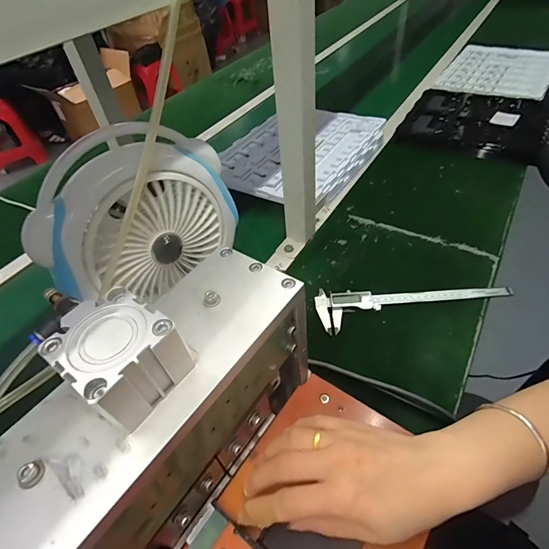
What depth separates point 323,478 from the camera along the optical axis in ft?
0.783

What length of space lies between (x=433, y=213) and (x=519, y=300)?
0.835ft

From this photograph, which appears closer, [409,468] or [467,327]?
[409,468]

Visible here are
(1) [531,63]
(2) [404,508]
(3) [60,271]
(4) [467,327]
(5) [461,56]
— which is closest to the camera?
(2) [404,508]

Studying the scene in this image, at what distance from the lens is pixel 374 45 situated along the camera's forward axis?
222.6 cm

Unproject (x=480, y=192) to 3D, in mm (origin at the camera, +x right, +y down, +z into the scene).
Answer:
(408, -162, 686)

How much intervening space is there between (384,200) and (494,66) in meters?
0.766

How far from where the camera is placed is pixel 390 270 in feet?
1.861

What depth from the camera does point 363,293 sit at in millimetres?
523

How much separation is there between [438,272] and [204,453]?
0.479 m

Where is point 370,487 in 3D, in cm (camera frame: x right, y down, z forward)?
(6.4, 14.2, 23.1)

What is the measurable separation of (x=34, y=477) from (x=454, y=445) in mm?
273

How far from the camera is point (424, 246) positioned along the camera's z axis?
60.0cm

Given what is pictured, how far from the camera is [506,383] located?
780 mm

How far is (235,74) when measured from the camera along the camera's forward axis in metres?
1.263

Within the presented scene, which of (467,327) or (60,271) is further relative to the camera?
(467,327)

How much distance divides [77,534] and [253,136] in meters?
0.832

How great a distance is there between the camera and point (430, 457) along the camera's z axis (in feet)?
0.834

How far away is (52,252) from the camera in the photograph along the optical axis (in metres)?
0.382

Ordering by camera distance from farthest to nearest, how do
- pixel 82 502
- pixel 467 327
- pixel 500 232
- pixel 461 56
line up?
pixel 461 56
pixel 500 232
pixel 467 327
pixel 82 502

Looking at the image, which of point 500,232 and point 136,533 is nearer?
point 136,533

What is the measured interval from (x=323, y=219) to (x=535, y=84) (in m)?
0.798

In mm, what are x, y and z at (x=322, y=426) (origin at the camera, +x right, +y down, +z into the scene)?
(38, 120, 275)
